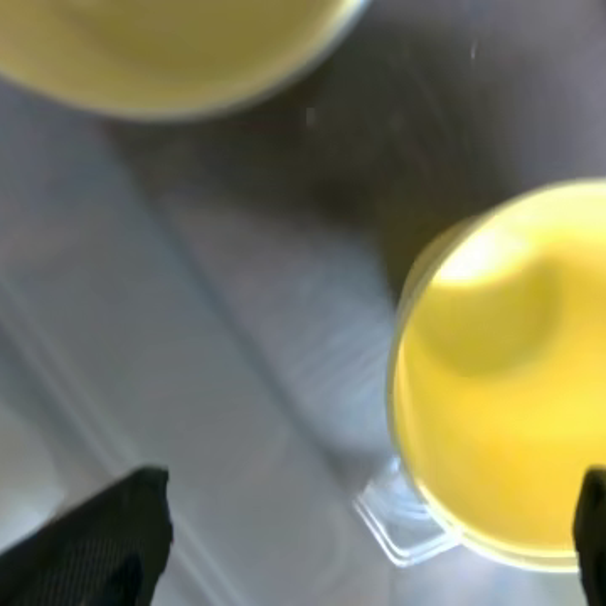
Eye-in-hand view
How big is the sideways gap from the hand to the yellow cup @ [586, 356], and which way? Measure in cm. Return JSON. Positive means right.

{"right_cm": 6.9}

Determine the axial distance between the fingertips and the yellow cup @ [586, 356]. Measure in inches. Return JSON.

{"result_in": 2.9}

